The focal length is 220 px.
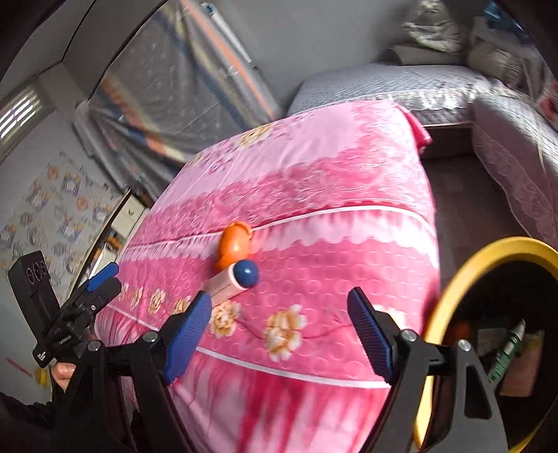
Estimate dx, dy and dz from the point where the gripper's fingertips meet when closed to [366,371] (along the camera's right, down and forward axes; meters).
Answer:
(0.068, 0.071, 0.007)

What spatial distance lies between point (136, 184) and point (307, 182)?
8.282 feet

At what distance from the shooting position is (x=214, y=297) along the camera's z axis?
0.240m

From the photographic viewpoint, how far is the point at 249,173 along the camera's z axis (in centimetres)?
42.5

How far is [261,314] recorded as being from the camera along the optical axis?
21.0 centimetres

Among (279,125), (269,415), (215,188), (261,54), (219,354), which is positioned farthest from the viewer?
(261,54)

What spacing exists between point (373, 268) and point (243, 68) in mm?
1526

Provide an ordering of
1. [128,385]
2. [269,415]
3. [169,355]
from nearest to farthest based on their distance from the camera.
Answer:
[169,355], [269,415], [128,385]

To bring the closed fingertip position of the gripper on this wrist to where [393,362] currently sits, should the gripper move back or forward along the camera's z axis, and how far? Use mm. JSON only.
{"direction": "back", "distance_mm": 68}

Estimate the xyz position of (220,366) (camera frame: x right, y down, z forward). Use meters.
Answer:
(-0.061, 0.136, 0.190)

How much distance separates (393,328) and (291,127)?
0.511 m

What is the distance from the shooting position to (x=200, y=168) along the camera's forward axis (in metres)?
0.600

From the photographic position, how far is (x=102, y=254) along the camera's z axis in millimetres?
1789

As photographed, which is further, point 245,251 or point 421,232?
point 245,251

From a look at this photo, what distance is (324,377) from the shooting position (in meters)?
0.145

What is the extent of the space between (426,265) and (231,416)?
0.834 feet

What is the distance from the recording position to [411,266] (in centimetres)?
18.5

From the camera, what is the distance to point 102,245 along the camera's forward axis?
184.7cm

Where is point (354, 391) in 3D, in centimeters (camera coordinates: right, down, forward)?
(6.0, 12.1, 12.9)

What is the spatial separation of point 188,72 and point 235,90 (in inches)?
15.59

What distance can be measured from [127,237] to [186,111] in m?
1.662

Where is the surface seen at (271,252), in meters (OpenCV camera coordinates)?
(-0.009, 0.018, 0.262)

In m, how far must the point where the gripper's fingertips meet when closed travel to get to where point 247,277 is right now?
0.107

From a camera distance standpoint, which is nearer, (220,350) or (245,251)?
(220,350)

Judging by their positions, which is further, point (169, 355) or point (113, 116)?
point (113, 116)

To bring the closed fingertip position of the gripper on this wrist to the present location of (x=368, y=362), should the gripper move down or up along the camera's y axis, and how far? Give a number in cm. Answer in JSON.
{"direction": "down", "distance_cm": 6.4}

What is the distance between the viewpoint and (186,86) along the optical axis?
1.165 m
